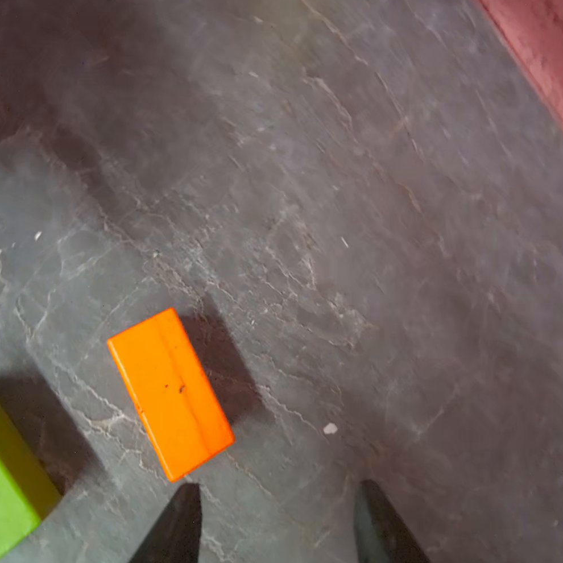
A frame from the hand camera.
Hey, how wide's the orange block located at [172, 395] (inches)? Something like 1.2 in.
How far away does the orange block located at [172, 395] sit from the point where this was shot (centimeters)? Depth: 15.6 cm.
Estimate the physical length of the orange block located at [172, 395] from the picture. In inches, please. Around 2.3 in, longest side.
